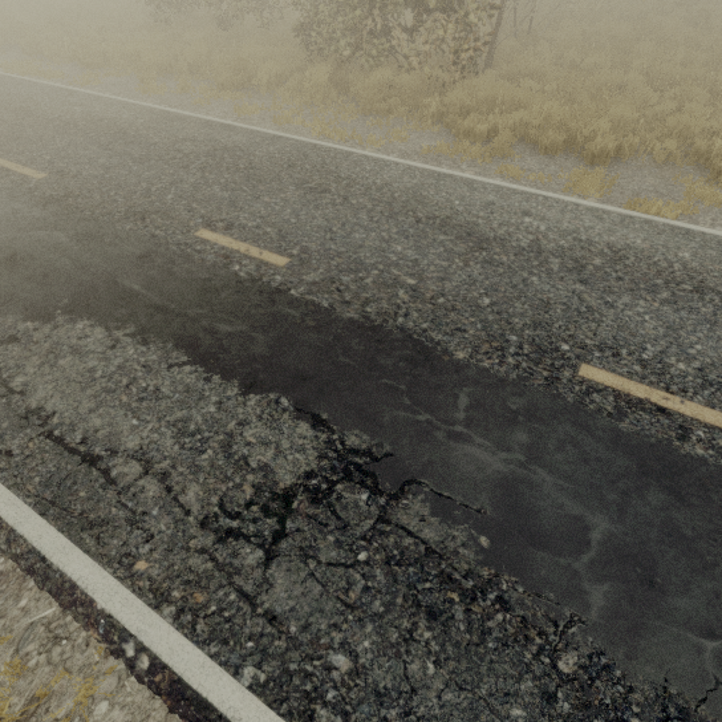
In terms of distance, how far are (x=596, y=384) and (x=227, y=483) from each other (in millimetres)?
3363

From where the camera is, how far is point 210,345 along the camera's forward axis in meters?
4.35

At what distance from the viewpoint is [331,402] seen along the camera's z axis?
382 centimetres

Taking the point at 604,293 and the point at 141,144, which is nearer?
the point at 604,293

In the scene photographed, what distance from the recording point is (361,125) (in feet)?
30.5

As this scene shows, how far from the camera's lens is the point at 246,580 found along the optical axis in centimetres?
284

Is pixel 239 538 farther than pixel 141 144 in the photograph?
No

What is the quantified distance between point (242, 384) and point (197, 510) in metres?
1.24

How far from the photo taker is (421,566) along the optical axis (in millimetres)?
2872

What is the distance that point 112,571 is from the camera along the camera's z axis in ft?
9.57

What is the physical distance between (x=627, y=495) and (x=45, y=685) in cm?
420

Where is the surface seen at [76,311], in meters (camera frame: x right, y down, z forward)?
(-3.22, -0.55, 4.78)

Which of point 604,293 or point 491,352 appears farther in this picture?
point 604,293

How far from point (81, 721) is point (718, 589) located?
412cm

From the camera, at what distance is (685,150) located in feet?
26.5

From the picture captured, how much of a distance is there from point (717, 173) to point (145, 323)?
8.99 metres

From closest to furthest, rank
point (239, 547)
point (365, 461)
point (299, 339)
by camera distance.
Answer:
point (239, 547) < point (365, 461) < point (299, 339)

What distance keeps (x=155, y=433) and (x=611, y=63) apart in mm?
13656

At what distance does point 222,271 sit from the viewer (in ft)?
17.1

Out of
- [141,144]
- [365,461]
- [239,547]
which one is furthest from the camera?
[141,144]

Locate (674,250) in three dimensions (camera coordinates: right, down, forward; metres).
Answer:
(3.96, -1.38, 5.53)

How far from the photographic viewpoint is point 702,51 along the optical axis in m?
11.9

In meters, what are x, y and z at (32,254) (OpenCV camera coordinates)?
(-4.28, -1.38, 5.56)
